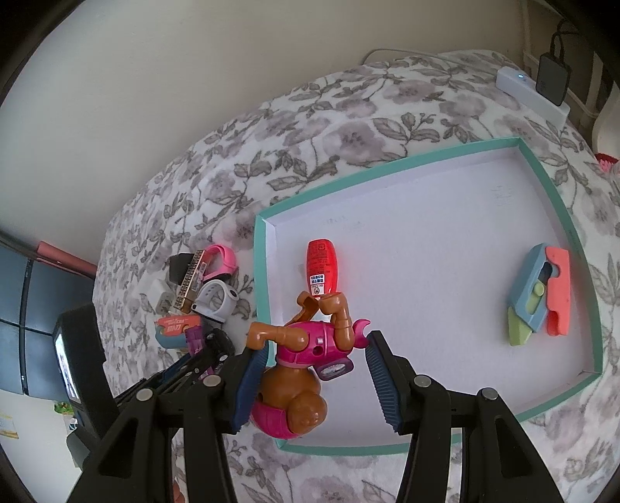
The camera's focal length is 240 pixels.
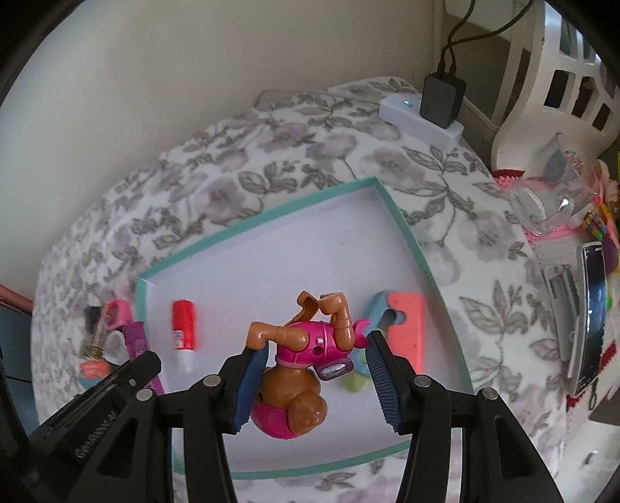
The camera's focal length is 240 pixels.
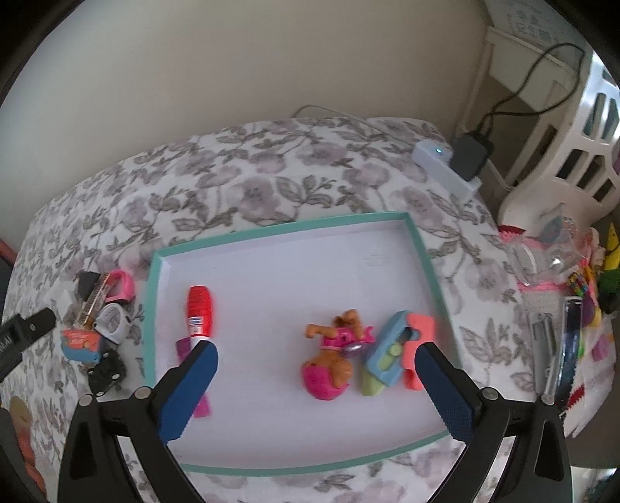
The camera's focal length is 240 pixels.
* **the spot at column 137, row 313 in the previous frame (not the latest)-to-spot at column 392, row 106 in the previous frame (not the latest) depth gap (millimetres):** 35
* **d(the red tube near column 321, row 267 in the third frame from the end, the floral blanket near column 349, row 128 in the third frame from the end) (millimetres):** 184
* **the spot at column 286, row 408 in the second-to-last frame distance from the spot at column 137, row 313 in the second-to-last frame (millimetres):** 222
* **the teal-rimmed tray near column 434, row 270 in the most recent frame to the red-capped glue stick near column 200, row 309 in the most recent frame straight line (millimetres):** 228
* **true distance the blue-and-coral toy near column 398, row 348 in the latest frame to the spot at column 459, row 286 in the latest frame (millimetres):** 114
